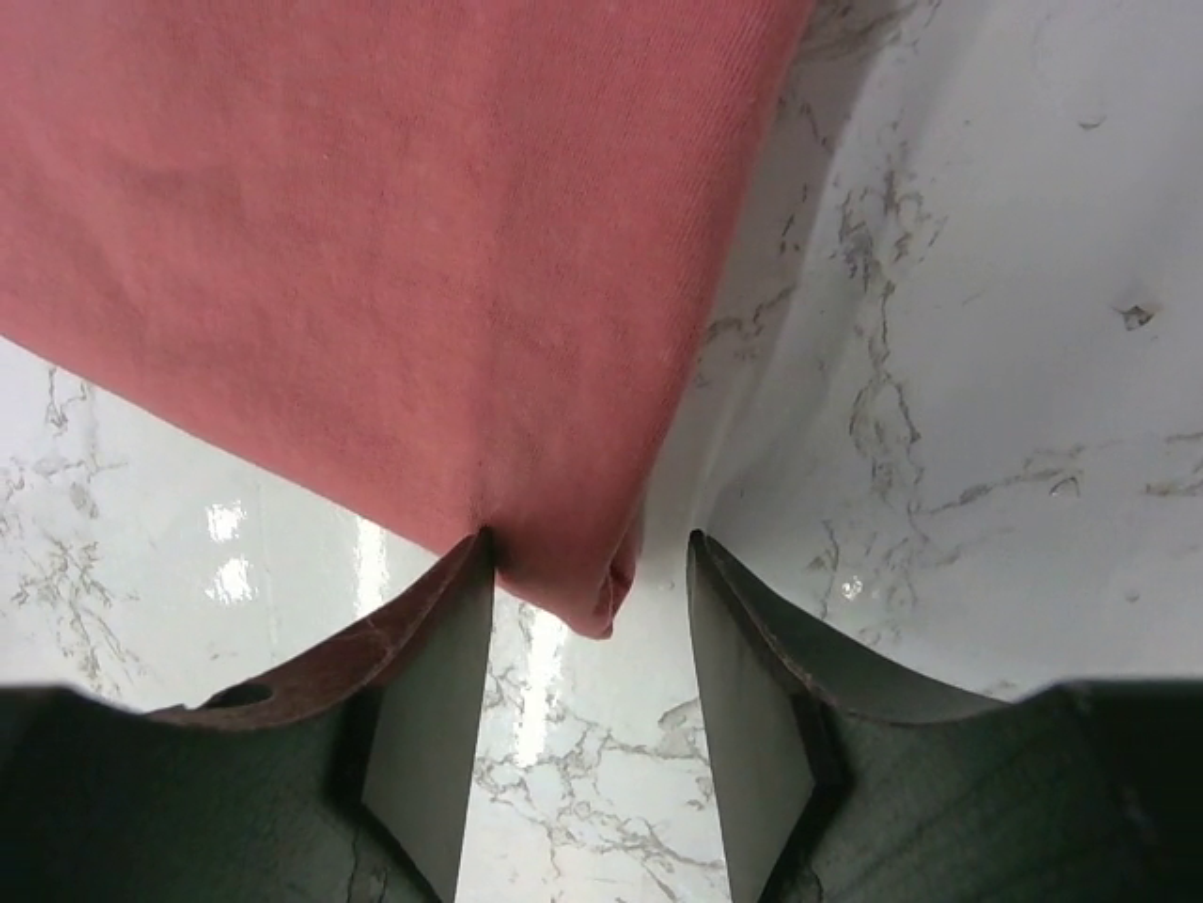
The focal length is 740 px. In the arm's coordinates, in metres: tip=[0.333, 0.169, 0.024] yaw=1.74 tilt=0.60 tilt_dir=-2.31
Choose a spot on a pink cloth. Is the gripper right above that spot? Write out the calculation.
Pink cloth: pixel (399, 249)
Where the gripper would land: (588, 555)
Offset right in the image ≈ -0.037 m
Offset up in the image ≈ 0.059 m
Image right, in the arm's axes = (cos(yaw), sin(yaw)) = (cos(1.74), sin(1.74)) = (-0.168, 0.986)
Image up, in the arm's axes = (-sin(yaw), cos(yaw)) = (-0.986, -0.168)
Move = offset right × image right + offset up × image up = -0.037 × (-0.168, 0.986) + 0.059 × (-0.986, -0.168) = (-0.052, -0.046) m
Target = tip + move = (0.333, 0.169) + (-0.052, -0.046) = (0.281, 0.123) m
Length of the move = √((-0.052)² + (-0.046)²) = 0.069 m
Lined up (within 0.02 m)? 0.069 ≥ 0.02, so no
